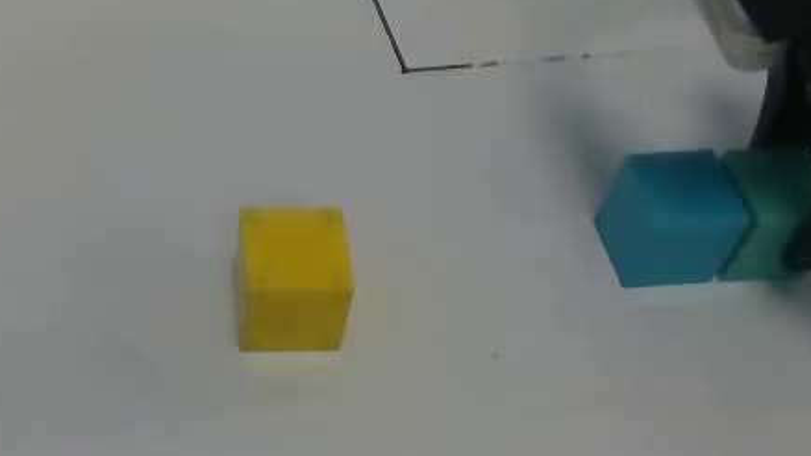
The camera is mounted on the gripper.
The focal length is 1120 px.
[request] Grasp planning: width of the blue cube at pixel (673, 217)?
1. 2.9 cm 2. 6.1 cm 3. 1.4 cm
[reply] 2. 6.1 cm
